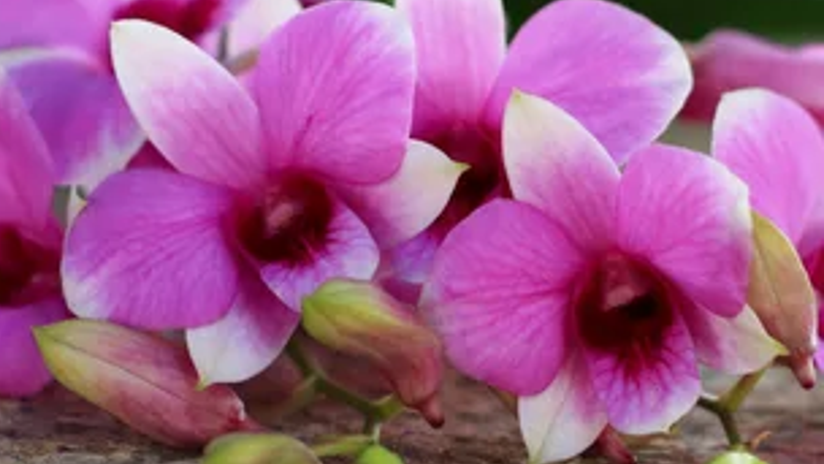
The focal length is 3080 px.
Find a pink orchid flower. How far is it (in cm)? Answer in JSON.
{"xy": [256, 183], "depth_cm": 42.3}
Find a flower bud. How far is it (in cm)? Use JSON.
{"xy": [139, 381], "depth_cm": 42.0}
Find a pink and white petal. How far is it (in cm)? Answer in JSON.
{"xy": [451, 20], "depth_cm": 42.7}
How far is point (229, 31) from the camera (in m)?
0.442
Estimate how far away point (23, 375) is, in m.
0.446
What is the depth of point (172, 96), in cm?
42.0
